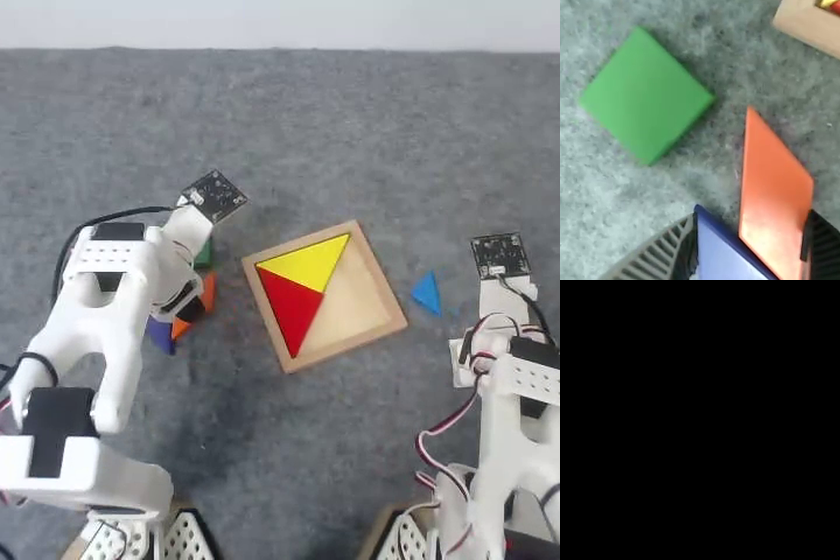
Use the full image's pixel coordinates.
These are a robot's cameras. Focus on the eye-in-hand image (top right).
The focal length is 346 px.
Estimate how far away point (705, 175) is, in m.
0.13
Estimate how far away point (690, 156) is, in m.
0.13
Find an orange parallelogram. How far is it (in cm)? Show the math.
Position in the image: (774, 202)
Opposite edges: (740, 199), (811, 204)
Size in pixels = √((811 - 740)² + (204 - 199)²) = 71 px
Actual size ≈ 2.5 cm
Distance = focal length × actual size / size in pixels = 346 × 2.5 / 71 = 12.2 cm
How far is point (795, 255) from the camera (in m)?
0.13
